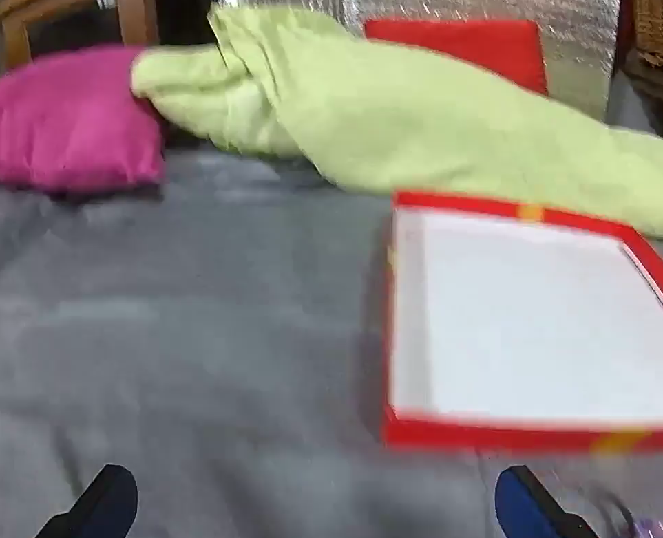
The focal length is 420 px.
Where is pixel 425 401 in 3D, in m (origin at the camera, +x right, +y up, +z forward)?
(0.054, -0.073, 0.226)

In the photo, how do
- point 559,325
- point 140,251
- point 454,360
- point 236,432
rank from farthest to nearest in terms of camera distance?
point 140,251 → point 559,325 → point 454,360 → point 236,432

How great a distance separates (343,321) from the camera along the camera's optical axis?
0.957ft

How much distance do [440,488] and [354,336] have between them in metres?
0.120

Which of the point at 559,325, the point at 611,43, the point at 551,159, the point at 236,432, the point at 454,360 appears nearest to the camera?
the point at 236,432

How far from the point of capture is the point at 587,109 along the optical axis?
89.0cm

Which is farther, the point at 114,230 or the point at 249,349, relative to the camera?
the point at 114,230

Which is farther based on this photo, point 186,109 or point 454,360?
point 186,109

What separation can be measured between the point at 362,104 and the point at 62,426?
40.4 cm

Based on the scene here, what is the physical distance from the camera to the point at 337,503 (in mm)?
177

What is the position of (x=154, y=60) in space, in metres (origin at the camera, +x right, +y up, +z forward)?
(-0.213, 0.274, 0.455)

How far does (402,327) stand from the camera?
0.915 ft

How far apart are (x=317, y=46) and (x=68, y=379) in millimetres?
443

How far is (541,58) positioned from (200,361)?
1011 mm

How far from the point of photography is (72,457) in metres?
0.194

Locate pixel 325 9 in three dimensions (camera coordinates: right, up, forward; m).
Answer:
(-0.007, 0.637, 0.889)

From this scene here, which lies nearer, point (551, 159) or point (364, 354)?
point (364, 354)

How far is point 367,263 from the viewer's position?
0.355 meters

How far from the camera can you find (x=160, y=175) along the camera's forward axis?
0.472 metres

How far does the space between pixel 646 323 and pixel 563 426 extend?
178 mm

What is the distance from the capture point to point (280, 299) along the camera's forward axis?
0.312m

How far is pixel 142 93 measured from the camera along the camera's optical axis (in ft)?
1.535

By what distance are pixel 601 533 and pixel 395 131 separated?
1.344 feet
